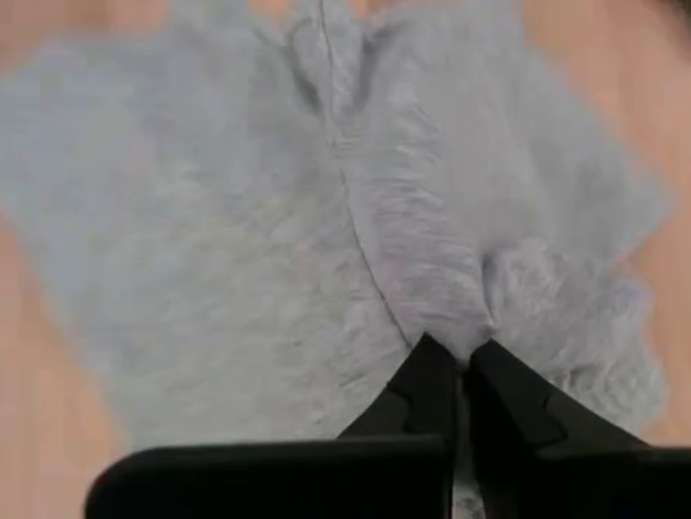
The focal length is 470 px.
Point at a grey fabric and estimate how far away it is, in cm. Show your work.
Pixel: (279, 216)
Opposite edges: (17, 229), (664, 209)
Size in the image = sqrt((664 - 17)^2 + (229 - 209)^2) = 647 px
Real size: about 22.3 cm
Distance from the camera = focal length * real size / size in the image = 470 * 22.3 / 647 = 16.2 cm
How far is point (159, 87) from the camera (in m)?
0.16
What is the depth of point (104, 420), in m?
0.15
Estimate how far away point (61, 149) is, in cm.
15.4
